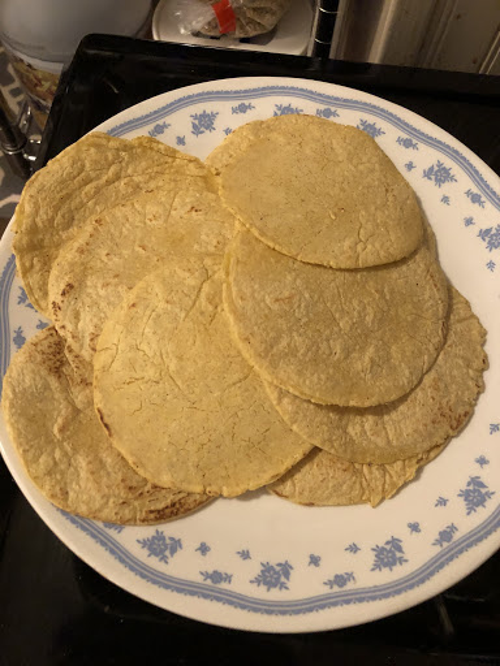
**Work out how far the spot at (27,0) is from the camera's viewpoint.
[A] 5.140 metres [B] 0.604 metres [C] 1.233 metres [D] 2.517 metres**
B

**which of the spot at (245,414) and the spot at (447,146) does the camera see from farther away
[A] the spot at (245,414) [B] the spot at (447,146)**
B

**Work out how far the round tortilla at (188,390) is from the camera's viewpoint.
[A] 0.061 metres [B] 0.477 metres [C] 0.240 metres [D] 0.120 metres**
B

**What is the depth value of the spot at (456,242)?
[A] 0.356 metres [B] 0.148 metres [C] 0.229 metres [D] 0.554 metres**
D

